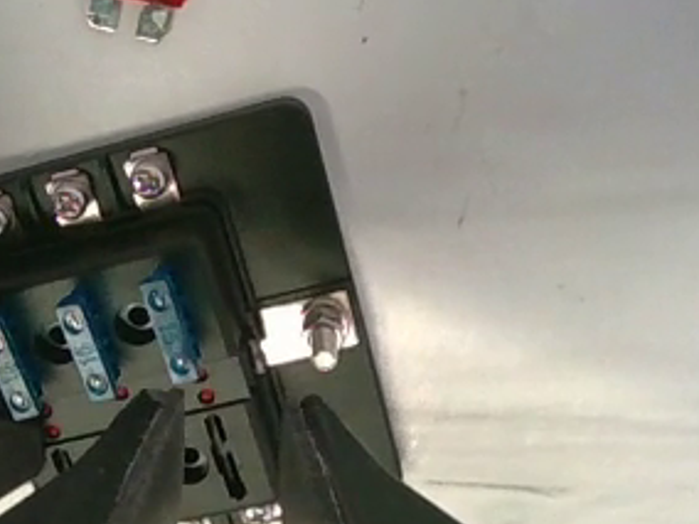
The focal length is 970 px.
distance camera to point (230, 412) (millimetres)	174
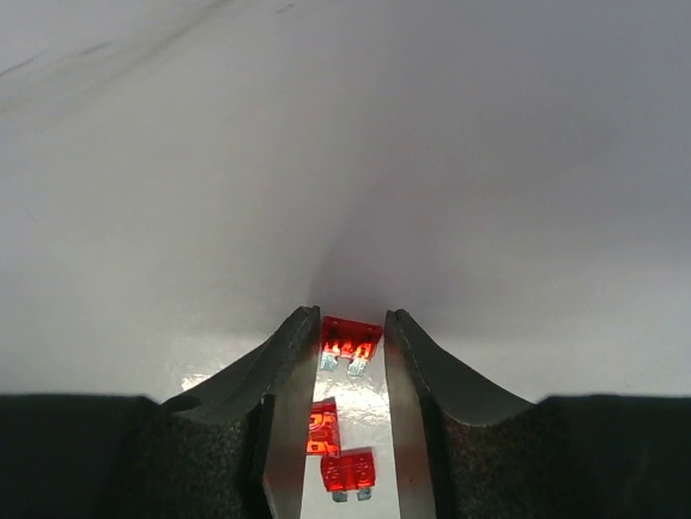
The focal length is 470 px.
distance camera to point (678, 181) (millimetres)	141
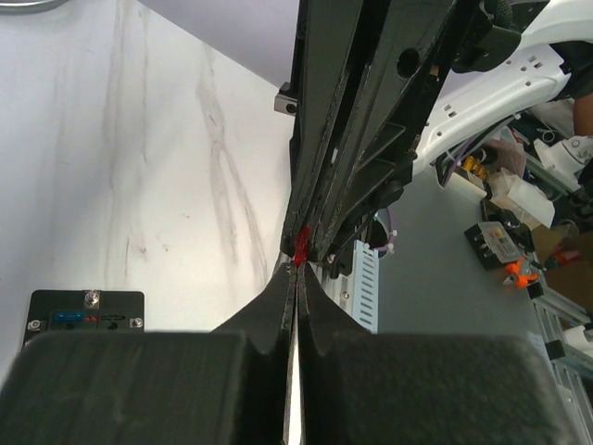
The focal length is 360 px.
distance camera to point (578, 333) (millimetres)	674
